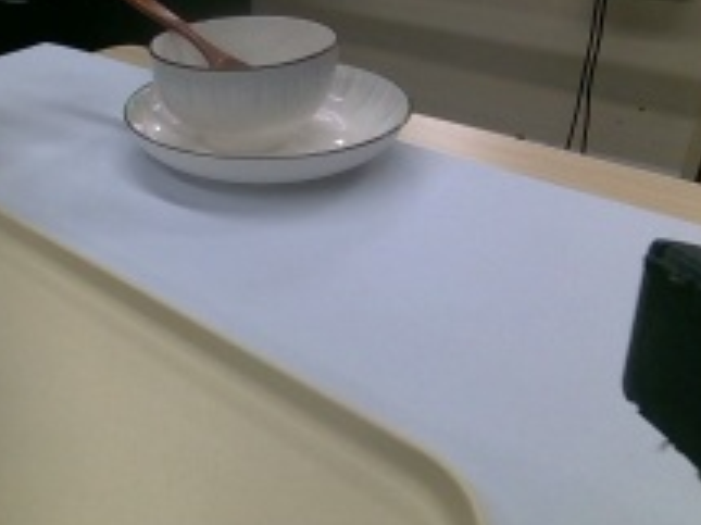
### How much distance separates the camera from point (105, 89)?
54.5 cm.

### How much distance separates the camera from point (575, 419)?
27.0 cm.

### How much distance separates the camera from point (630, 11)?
140.3 cm.

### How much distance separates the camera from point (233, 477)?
22.8 cm.

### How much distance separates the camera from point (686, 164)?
149.9 cm.

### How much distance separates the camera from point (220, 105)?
38.3 cm.

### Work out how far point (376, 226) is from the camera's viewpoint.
37.9 cm.

